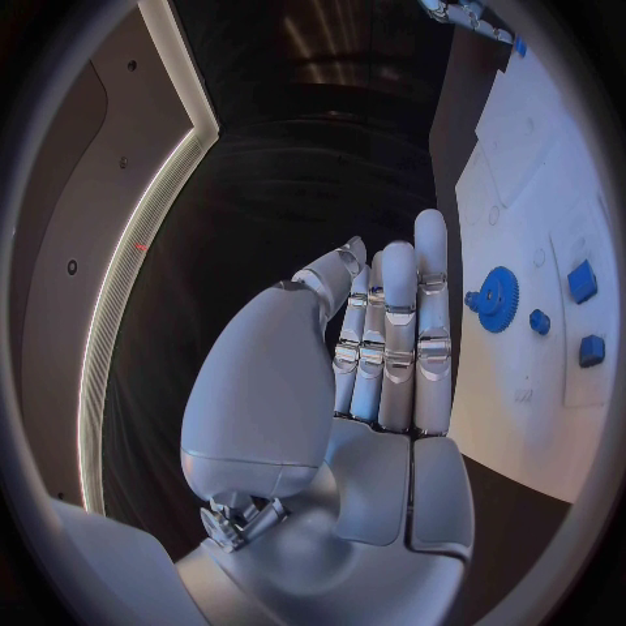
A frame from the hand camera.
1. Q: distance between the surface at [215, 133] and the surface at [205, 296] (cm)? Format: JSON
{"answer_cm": 124.1}
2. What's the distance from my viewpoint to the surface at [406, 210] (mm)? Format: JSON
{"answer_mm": 613}
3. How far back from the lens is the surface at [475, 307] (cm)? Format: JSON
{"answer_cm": 19.6}
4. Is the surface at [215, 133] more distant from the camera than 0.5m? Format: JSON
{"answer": true}
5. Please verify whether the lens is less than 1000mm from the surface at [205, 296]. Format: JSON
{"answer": true}
